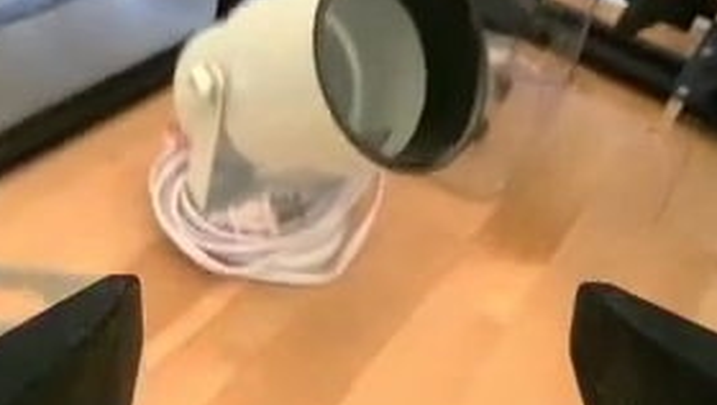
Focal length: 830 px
### What depth does the camera see the point at column 119, row 321 at?
A: 6 centimeters
B: 9 centimeters
B

### What's the spatial distance between the point at column 52, row 47 and the point at column 119, row 321?
A: 526 centimeters
B: 222 centimeters
C: 341 centimeters
B

### Measure how far the point at column 503, row 173 and the point at column 603, row 137 are from each other.
A: 67 centimeters
B: 12 centimeters
C: 38 centimeters
D: 22 centimeters
B

### Looking at this photo, what's the depth of the point at column 503, row 173?
A: 62 centimeters
B: 32 centimeters
A

